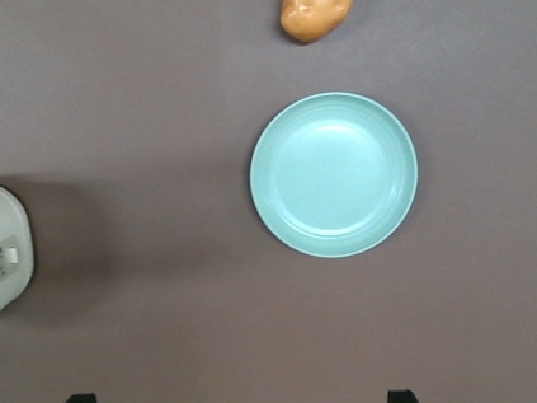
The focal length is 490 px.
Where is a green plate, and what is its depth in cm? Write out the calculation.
Position in the image: (333, 174)
Opposite edges: (249, 174), (418, 174)
Apparent span = 418 - 249 = 169 px
True span ≈ 20.1 cm
Distance = focal length × true span / apparent span = 490 × 20.1 / 169 = 58.3 cm
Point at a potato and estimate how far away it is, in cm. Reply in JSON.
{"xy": [318, 0], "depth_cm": 50.9}
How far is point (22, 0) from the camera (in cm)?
56.0
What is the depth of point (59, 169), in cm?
60.6
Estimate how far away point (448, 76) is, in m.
0.58
